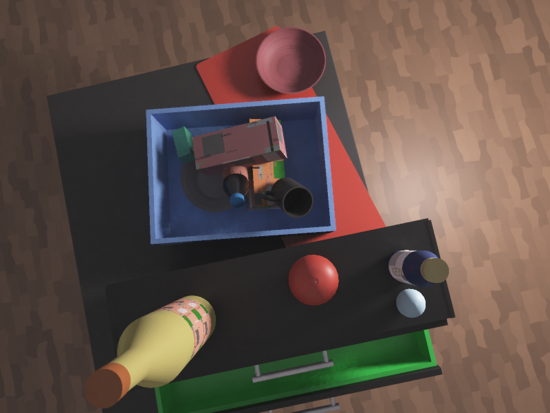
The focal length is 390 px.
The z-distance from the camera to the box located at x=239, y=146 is 83 cm.
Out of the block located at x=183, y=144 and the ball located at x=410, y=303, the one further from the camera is the block.
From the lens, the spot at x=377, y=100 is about 166 cm away.
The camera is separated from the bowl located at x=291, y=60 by 100 cm.
